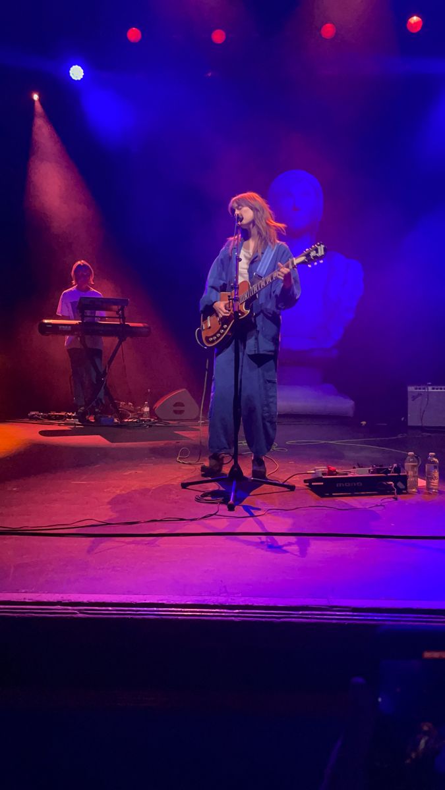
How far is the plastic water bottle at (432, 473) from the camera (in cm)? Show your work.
Edge pixels: (432, 452), (432, 493)
Physical size: about 27.2 cm
Size in the image = 493 - 452 = 41 px
Focal length: about 560 px
Depth = focal length * physical size / size in the image = 560 * 27.2 / 41 = 371.5 cm
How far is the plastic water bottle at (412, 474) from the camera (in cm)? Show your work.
Edge pixels: (411, 451), (411, 493)
Physical size: about 27.5 cm
Size in the image = 493 - 451 = 42 px
Depth = focal length * physical size / size in the image = 560 * 27.5 / 42 = 366.7 cm
